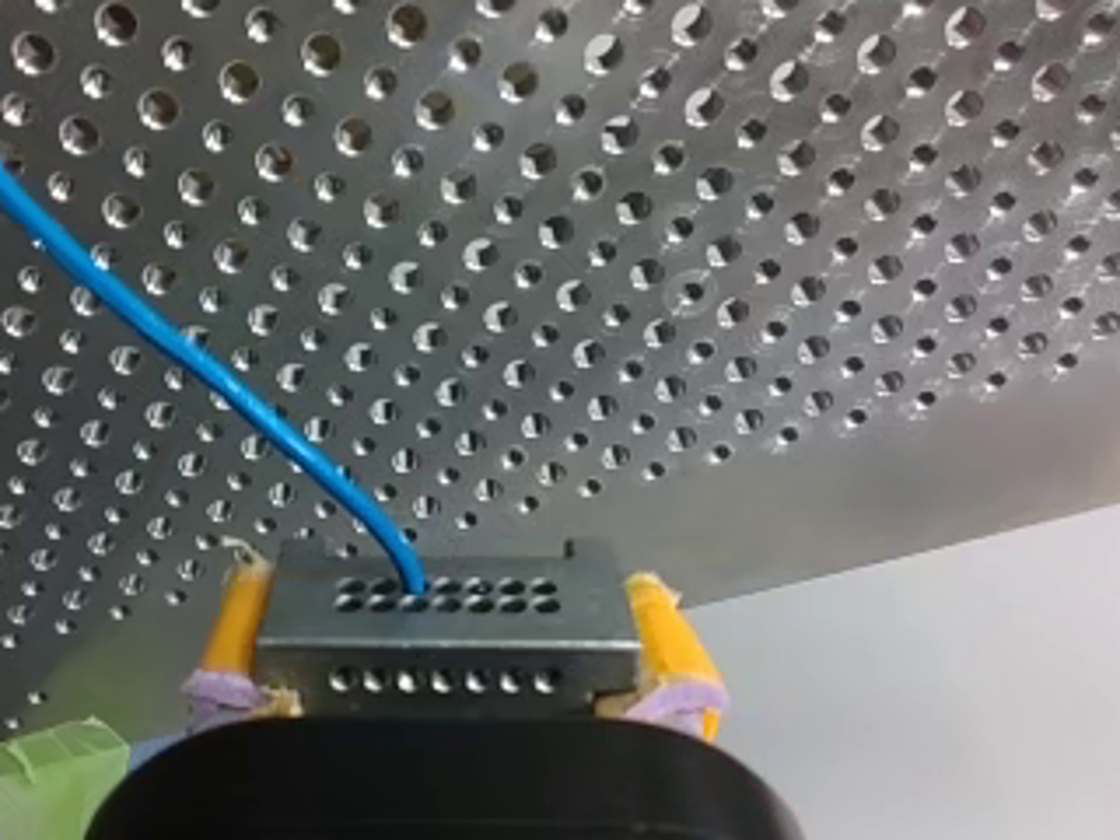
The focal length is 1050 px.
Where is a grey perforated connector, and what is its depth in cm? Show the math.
Pixel: (439, 663)
Opposite edges: (257, 635), (635, 630)
Size in the image = sqrt((635 - 257)^2 + (635 - 630)^2) = 378 px
True size ≈ 4.1 cm
Depth = focal length * true size / size in the image = 1050 * 4.1 / 378 = 11.4 cm
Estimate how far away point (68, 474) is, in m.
0.312
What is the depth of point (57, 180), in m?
0.256
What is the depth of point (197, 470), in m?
0.315
